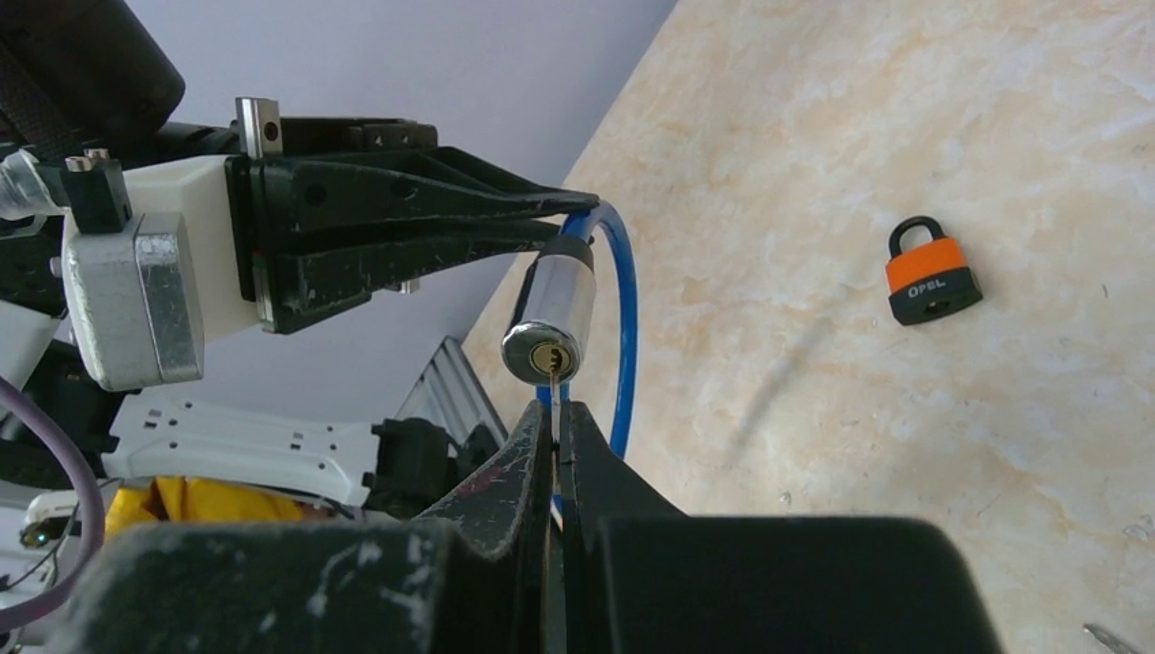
Suppose a sound pulse were emitted from the camera. Which would it hit sooner, the cylinder at pixel (542,344) or the lock?

the cylinder

Is the claim 'the lock is nearer the camera than the cylinder at pixel (542,344)' false?

yes

To carry the lock over to the cylinder at pixel (542,344), should the arm head toward the left side of the frame?

yes

If this photo were mirrored horizontally, would the lock appear to the left or right of the cylinder at pixel (542,344)?

left

